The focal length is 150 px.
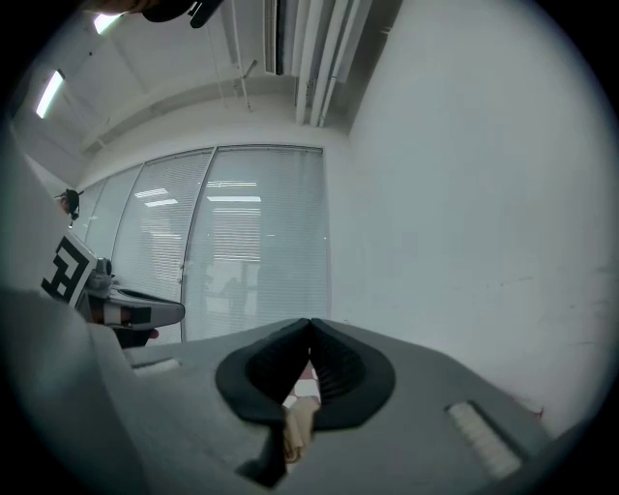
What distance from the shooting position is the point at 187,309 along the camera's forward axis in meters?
0.85

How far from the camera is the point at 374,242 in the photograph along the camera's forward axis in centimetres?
90.3

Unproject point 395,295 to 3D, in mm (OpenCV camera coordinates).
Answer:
(436, 244, 679)

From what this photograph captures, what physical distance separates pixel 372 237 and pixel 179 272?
1.43 metres

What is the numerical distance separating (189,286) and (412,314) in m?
1.40

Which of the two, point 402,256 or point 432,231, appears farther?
point 402,256

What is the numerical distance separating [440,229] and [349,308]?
2.421ft

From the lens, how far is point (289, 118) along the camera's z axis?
1.33 metres

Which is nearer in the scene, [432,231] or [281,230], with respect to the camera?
[432,231]

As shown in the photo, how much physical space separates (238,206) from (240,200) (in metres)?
0.05

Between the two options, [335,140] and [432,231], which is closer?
[432,231]

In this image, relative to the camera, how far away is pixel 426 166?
18.97 inches

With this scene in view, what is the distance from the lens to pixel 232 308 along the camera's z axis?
2.940ft

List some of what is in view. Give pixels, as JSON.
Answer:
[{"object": "case", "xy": [301, 422]}]

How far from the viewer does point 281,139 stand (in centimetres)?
123.8

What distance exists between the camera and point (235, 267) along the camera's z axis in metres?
0.96

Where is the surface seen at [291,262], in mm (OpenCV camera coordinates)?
(-133, 100, 1011)

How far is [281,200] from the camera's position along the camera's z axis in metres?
1.10
